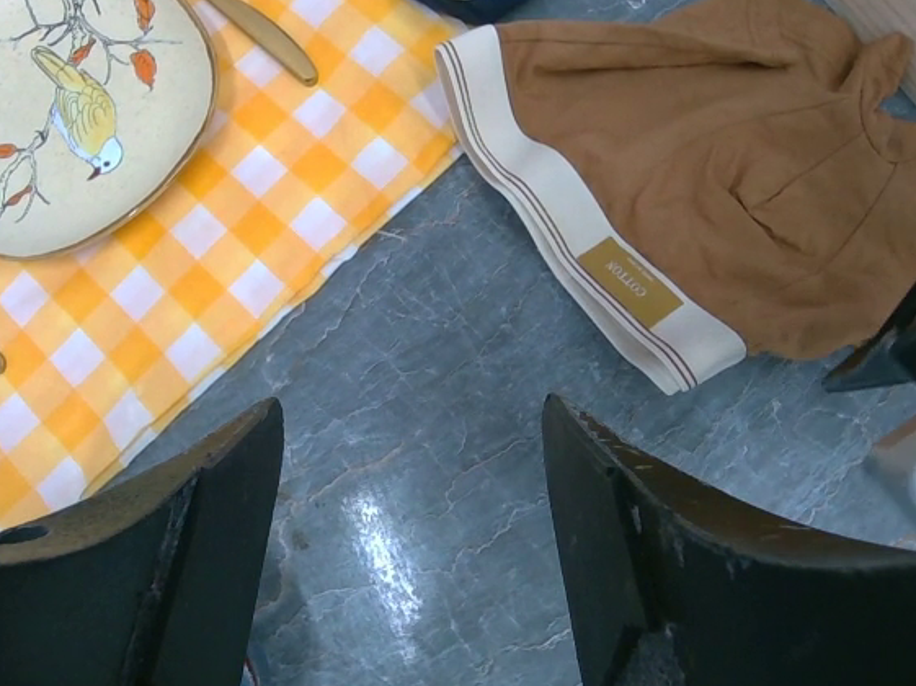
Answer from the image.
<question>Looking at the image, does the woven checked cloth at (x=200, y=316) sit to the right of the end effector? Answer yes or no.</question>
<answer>No</answer>
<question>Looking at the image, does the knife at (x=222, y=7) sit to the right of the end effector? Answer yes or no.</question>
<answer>No</answer>
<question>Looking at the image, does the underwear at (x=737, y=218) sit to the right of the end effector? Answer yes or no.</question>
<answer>Yes</answer>
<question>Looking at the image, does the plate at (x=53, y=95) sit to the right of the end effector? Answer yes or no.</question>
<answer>No</answer>
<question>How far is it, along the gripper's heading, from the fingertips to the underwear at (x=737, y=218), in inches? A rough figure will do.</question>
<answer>7 inches</answer>
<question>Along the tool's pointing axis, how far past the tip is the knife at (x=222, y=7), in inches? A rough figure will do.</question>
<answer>13 inches</answer>
